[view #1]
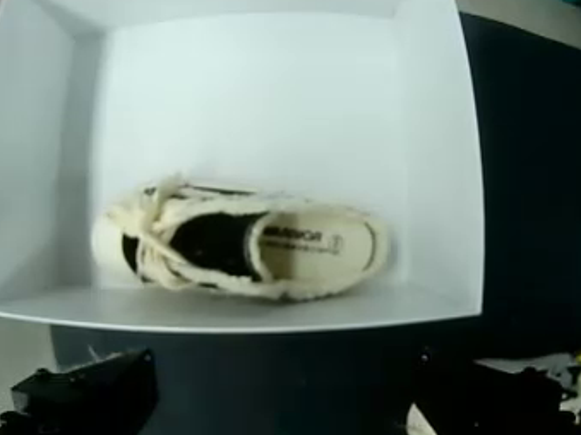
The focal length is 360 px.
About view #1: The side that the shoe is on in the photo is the left.
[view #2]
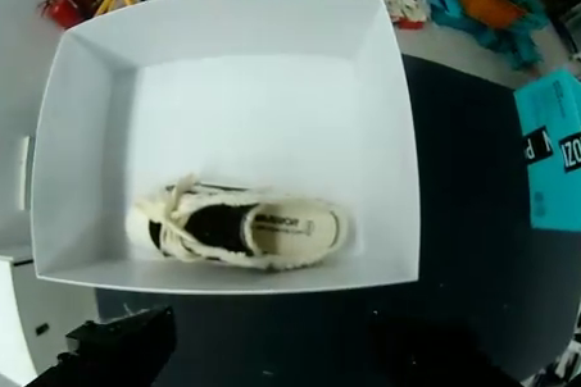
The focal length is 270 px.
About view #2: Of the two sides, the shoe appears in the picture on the left.
